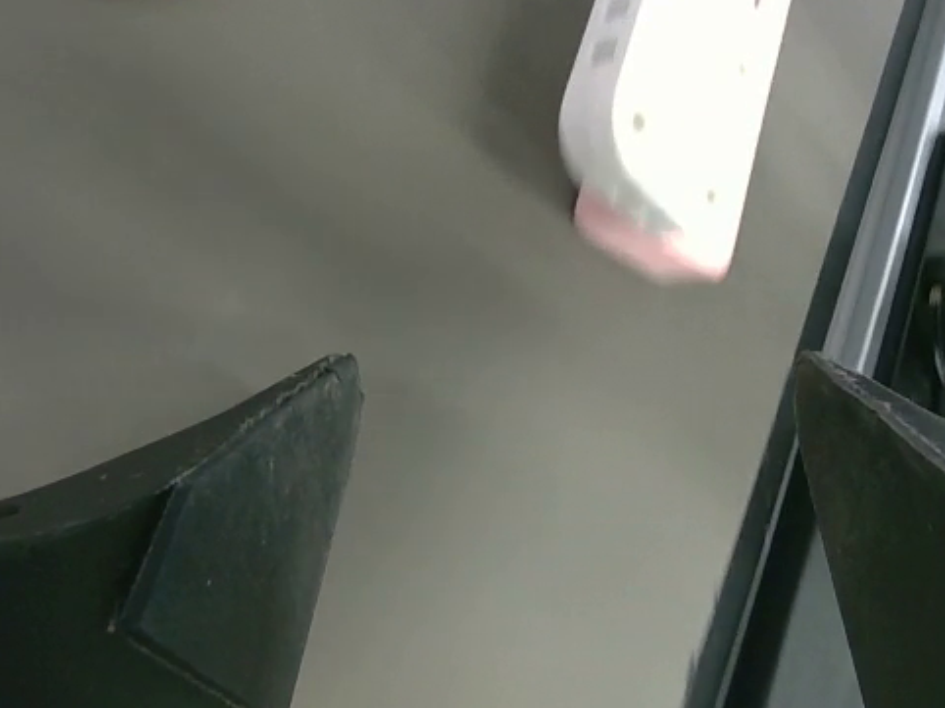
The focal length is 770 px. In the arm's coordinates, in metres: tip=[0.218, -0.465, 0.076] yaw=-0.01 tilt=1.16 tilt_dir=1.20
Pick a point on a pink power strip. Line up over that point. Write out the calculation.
Pink power strip: pixel (669, 257)
Where the gripper would land: (436, 378)
Offset right in the image ≈ 0.063 m
Offset up in the image ≈ 0.035 m
Image right, in the arm's axes = (cos(yaw), sin(yaw)) = (cos(-0.01), sin(-0.01)) = (1.000, -0.010)
Image up, in the arm's axes = (-sin(yaw), cos(yaw)) = (0.010, 1.000)
Move = offset right × image right + offset up × image up = 0.063 × (1.000, -0.010) + 0.035 × (0.010, 1.000) = (0.063, 0.034) m
Goal = tip + move = (0.218, -0.465) + (0.063, 0.034) = (0.281, -0.431) m
Distance to move = √(0.063² + 0.034²) = 0.072 m
Lined up before the move (within 0.02 m)? 0.072 ≥ 0.02, so no
